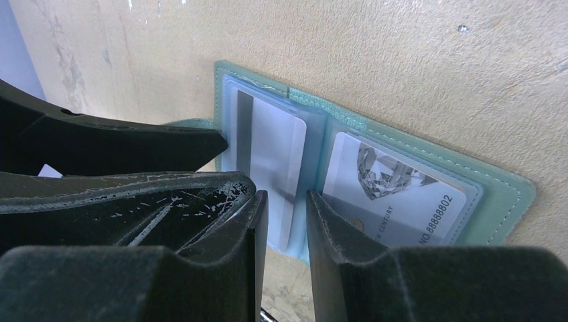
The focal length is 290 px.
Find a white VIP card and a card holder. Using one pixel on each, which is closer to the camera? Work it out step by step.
White VIP card: at (401, 200), depth ≈ 11.8 cm
Card holder: at (498, 197), depth ≈ 9.7 cm
Comparison: 9.7 < 11.8
Closer to the camera: card holder
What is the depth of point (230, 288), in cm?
5.9
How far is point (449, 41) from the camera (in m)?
0.092
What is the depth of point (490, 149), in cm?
9.5
